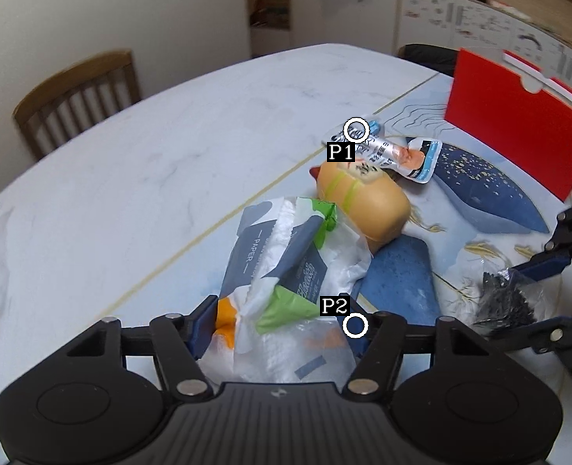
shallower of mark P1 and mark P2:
mark P2
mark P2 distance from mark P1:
22.8 centimeters
